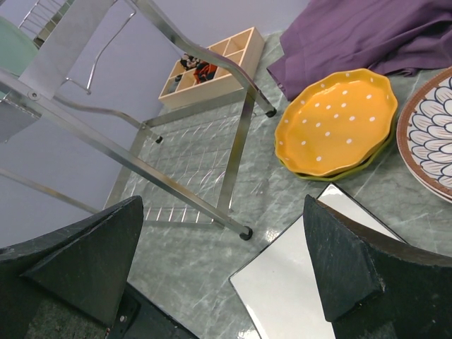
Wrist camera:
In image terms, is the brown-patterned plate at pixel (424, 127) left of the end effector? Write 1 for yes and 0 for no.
0
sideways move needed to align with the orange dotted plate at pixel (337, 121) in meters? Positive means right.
0.172
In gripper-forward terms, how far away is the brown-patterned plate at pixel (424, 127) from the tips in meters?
0.186
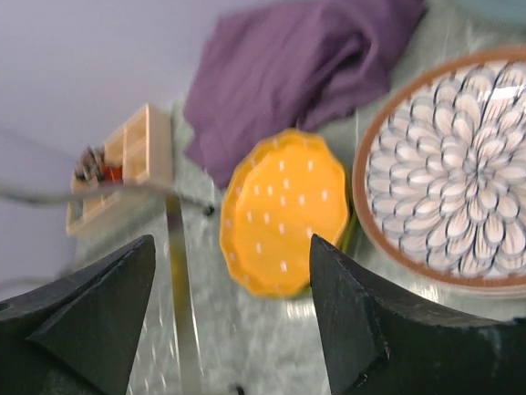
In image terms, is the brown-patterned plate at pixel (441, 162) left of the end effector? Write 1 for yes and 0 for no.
0
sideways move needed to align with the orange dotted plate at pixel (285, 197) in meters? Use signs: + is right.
0.055
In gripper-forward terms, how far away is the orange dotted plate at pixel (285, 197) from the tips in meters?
0.199
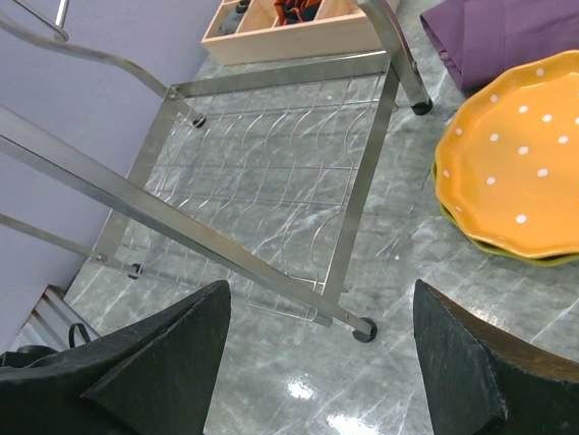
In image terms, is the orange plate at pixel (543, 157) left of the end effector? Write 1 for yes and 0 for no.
0
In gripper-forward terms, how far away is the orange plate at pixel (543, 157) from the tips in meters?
0.196
